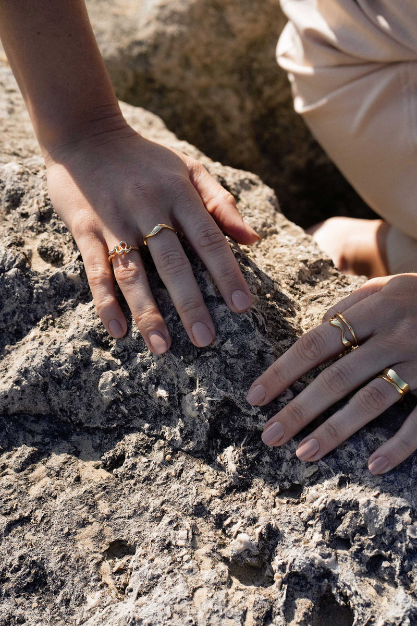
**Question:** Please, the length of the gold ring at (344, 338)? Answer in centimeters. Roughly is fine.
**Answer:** The longest measurement of the gold ring at (344, 338) is around 2 centimeters.

